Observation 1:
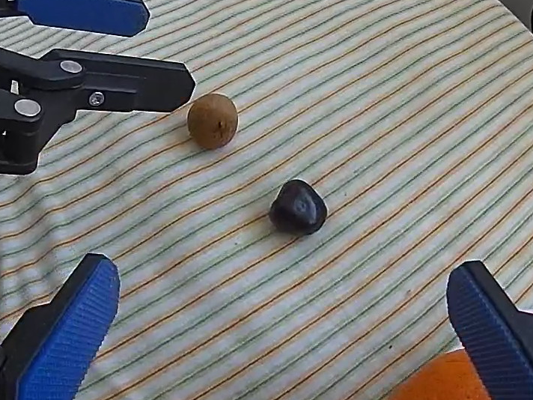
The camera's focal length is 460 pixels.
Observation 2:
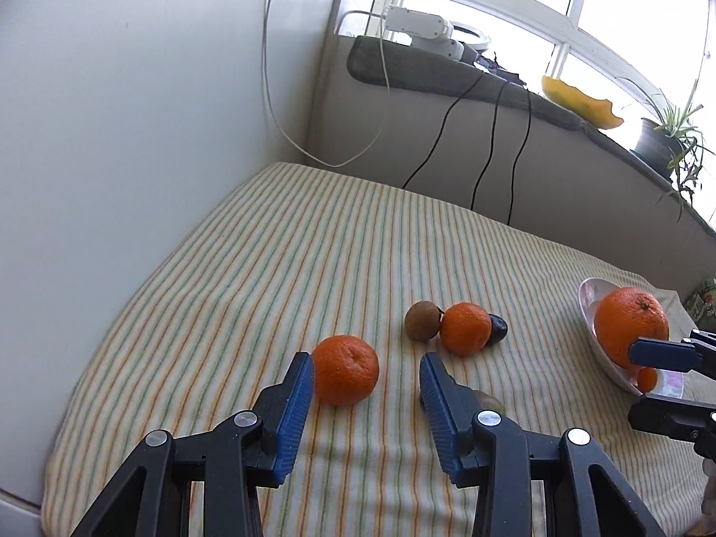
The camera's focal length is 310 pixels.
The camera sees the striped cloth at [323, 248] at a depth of 268 mm.
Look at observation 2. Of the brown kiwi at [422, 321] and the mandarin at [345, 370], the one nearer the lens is the mandarin.
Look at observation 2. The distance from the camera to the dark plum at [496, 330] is 217 mm.
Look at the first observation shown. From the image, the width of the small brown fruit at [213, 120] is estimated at 25 mm.
